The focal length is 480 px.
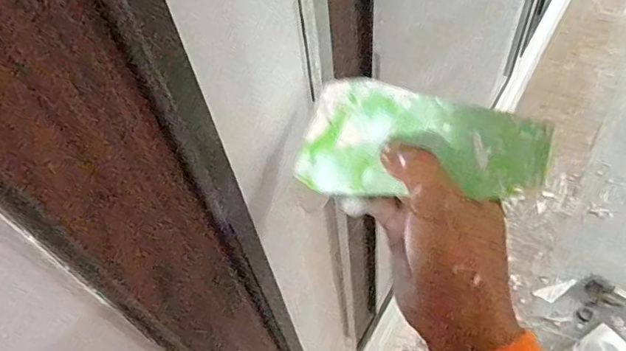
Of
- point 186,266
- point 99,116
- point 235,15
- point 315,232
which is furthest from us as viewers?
point 315,232

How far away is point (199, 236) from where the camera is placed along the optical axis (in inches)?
12.01

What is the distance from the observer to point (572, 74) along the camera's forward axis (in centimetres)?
194.8

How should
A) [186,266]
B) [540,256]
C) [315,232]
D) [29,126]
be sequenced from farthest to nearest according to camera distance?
[540,256], [315,232], [186,266], [29,126]

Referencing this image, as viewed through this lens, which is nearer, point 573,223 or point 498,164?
point 498,164

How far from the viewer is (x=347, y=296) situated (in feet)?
2.326

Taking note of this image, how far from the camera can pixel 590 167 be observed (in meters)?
1.717

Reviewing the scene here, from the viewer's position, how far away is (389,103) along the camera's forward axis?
12.14 inches

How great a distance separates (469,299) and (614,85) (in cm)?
203.1

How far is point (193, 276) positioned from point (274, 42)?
0.161 m

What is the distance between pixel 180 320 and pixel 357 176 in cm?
15.9

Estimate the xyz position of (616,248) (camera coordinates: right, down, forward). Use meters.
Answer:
(0.959, 0.229, 1.519)

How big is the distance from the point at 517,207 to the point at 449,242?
1547mm

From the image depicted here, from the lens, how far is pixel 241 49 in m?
0.266

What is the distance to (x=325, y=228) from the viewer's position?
19.54 inches

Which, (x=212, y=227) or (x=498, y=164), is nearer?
(x=498, y=164)

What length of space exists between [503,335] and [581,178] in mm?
1704

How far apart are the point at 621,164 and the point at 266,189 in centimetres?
180.0

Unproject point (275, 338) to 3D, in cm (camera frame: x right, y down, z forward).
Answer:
(-3.9, 17.1, 50.7)

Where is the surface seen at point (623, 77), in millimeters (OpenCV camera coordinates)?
(1233, -392, 1913)

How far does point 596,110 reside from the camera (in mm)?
1867

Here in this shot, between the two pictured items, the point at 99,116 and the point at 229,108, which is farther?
the point at 229,108

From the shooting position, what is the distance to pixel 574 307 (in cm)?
142.5
